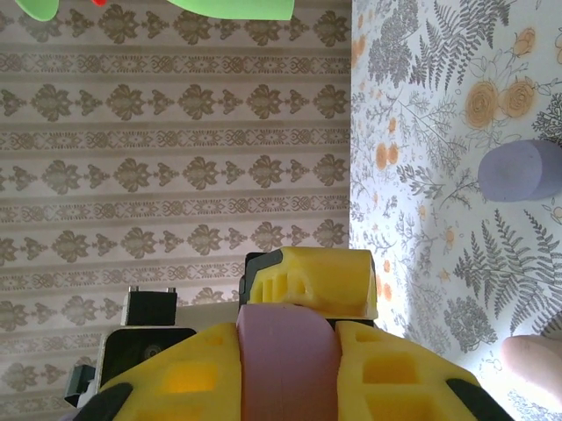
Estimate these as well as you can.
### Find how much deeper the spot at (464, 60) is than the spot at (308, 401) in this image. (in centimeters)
24.4 centimetres

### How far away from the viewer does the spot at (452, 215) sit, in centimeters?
34.3 centimetres

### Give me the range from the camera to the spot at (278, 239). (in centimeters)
75.1 centimetres

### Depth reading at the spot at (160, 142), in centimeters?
68.4 centimetres

